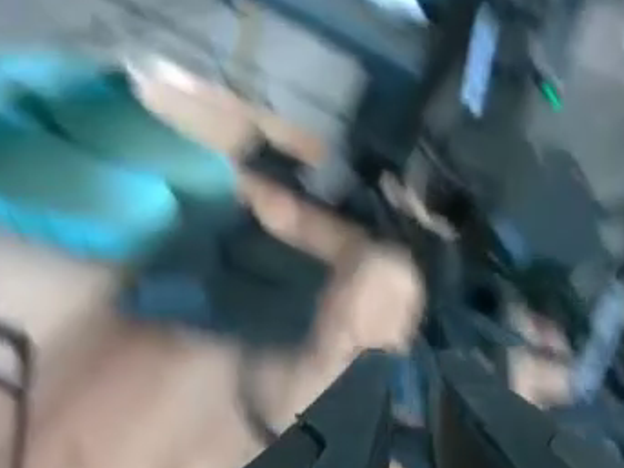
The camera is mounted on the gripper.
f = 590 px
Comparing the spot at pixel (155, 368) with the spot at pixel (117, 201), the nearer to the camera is the spot at pixel (117, 201).
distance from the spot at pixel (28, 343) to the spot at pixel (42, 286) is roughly 7.3 centimetres
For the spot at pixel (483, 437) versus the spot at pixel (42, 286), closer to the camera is the spot at pixel (483, 437).
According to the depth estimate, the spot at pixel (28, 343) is 54.7 centimetres from the camera.
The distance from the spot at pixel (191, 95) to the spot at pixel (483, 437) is 84.2 centimetres.
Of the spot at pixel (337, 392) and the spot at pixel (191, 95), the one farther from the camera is the spot at pixel (191, 95).
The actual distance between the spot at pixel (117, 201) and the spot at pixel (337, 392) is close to 41.5 centimetres.
